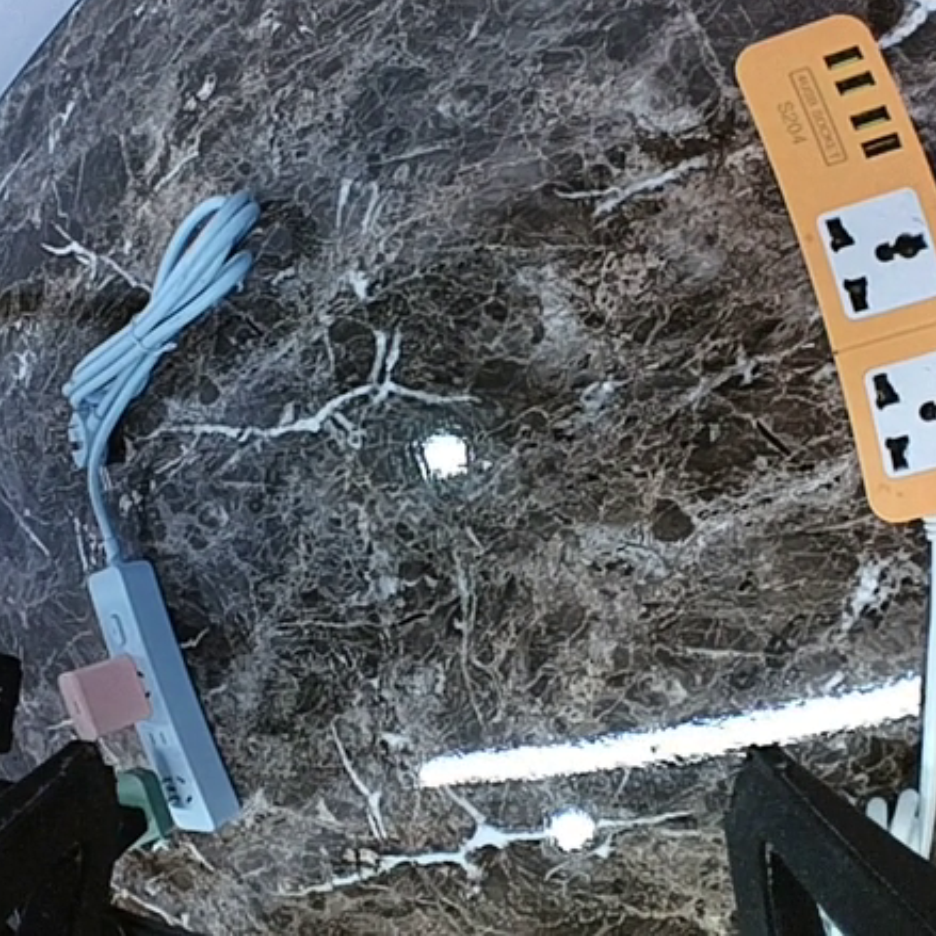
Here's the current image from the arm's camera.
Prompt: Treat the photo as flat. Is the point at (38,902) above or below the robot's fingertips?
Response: Below

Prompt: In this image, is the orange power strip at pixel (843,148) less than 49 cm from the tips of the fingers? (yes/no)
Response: Yes

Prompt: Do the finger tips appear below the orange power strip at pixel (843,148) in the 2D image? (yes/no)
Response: Yes

